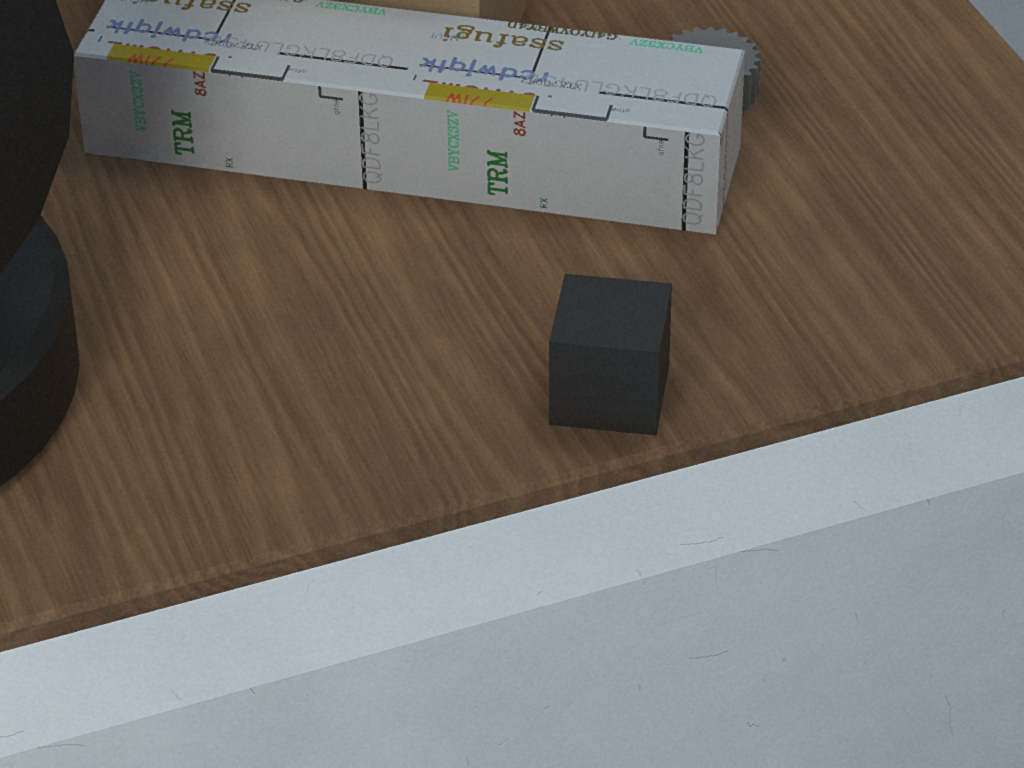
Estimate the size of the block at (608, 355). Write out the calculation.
Real span: about 4.1 cm
Endpoints: (601, 429), (616, 278)
Span in the image = sqrt((616 - 601)^2 + (429 - 278)^2) = 152 px
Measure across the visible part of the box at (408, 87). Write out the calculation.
Real span: about 5.5 cm
Endpoints: (396, 192), (417, 11)
Span in the image = sqrt((417 - 396)^2 + (192 - 11)^2) = 182 px
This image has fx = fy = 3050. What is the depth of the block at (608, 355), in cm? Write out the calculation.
Distance from the camera = focal length * real span / span in the image = 3050 * 4.1 / 152 = 82.3 cm
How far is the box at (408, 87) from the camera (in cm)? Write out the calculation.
Distance from the camera = focal length * real span / span in the image = 3050 * 5.5 / 182 = 92.2 cm
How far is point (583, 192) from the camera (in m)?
0.89
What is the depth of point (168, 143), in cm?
90.9
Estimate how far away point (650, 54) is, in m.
0.89
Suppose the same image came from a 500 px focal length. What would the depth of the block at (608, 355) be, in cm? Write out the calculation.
Distance from the camera = focal length * real span / span in the image = 500 * 4.1 / 152 = 13.5 cm
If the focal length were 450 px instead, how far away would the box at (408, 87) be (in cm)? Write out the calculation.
Distance from the camera = focal length * real span / span in the image = 450 * 5.5 / 182 = 13.6 cm
